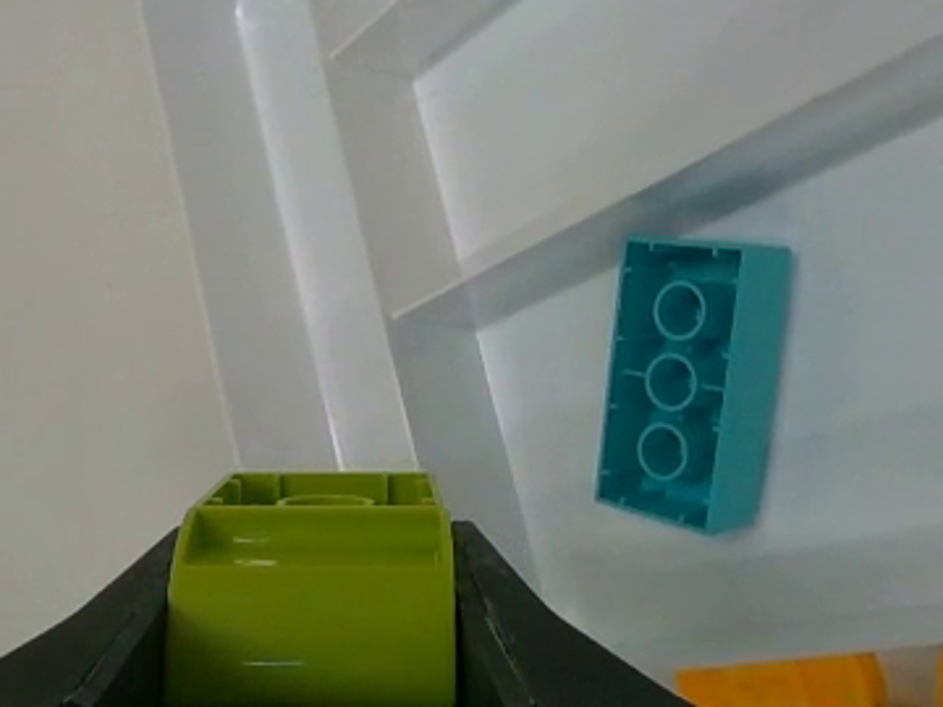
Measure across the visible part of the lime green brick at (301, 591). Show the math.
Actual size ≈ 3.1 cm
Opposite edges: (171, 591), (451, 591)
Size in pixels = 451 − 171 = 280 px
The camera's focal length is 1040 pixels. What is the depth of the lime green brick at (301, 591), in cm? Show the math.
Depth = focal length × actual size ÷ size in pixels = 1040 × 3.1 ÷ 280 = 11.5 cm
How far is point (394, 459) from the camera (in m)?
0.343
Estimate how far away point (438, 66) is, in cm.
31.0
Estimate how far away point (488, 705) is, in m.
0.089
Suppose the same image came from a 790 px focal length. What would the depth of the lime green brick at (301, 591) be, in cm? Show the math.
Depth = focal length × actual size ÷ size in pixels = 790 × 3.1 ÷ 280 = 8.7 cm
